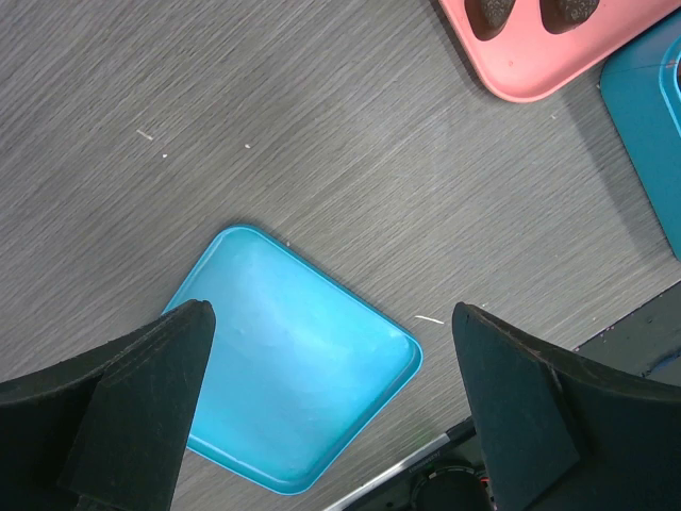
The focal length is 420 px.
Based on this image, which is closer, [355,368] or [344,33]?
[344,33]

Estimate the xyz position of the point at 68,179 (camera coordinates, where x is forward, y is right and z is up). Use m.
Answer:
(0.278, -0.184, 0.053)

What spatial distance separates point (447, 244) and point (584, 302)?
0.13m

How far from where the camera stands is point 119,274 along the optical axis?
0.30 meters

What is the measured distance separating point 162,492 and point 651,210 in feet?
1.17

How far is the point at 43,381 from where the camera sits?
2.97 inches

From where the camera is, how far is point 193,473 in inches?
14.21

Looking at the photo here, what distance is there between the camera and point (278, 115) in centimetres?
27.3

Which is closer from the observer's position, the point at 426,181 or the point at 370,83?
the point at 370,83

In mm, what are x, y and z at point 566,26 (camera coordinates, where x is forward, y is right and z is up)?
(254, 139, 143)

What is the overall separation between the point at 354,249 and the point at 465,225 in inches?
3.25

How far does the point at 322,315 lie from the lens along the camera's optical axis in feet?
1.04

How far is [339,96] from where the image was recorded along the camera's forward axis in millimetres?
272

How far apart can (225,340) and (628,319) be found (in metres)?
0.32

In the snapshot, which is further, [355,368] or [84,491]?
[355,368]

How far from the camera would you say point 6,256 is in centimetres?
29.2

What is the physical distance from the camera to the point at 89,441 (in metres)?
0.07
